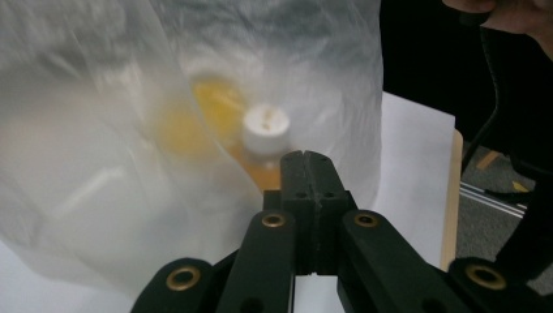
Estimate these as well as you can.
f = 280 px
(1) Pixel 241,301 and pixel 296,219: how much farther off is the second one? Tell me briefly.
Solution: 3.2 centimetres behind.
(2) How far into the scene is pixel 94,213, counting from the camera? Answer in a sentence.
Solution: It's 29.0 centimetres away.
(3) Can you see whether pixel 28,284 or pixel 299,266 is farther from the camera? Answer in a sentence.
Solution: Pixel 28,284 is more distant.
